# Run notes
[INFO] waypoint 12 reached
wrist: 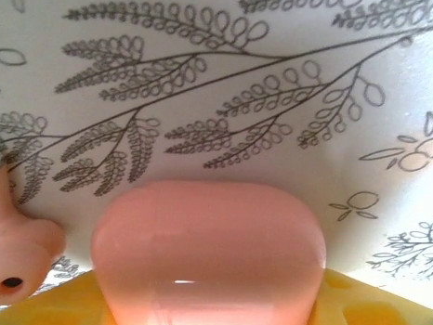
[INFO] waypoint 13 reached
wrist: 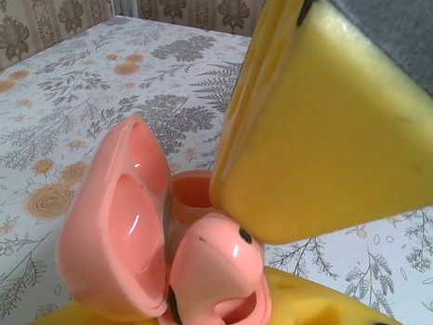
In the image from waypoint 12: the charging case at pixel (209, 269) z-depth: 59mm.
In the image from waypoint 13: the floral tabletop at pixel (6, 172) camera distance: 361mm.
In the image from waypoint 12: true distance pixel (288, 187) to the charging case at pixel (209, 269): 25mm.
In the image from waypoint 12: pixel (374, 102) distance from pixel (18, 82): 60mm.
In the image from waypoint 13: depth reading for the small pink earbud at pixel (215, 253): 58mm.
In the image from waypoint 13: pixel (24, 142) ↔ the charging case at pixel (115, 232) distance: 401mm.
